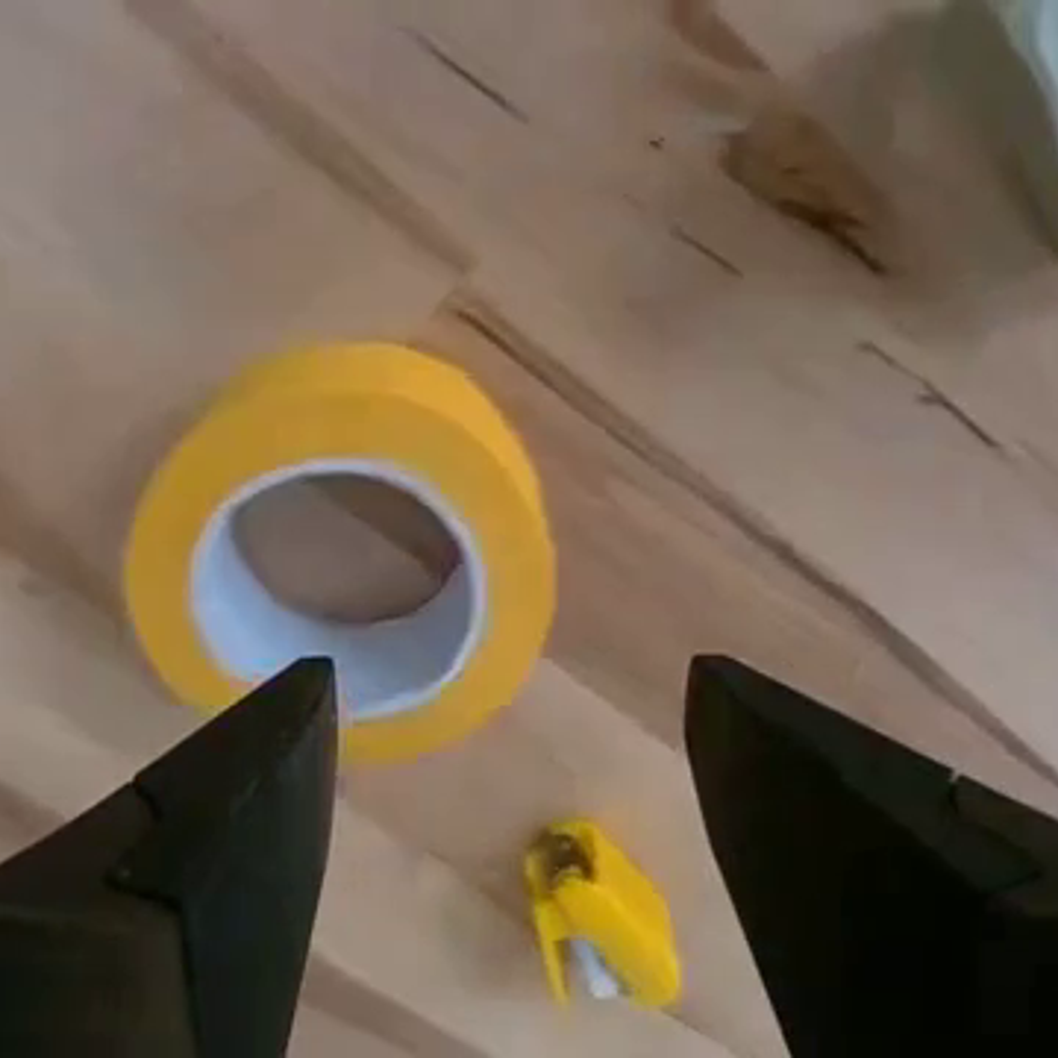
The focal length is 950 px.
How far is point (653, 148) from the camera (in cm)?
13.3
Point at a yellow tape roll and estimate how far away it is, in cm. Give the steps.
Location: (342, 409)
Opposite edges: (155, 476), (552, 614)
Size in the image = √((552 - 155)² + (614 - 476)²) = 420 px
Real size ≈ 5.9 cm
Distance = focal length · real size / size in the image = 950 · 5.9 / 420 = 13.3 cm
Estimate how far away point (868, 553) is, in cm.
16.1
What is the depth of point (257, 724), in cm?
8.6
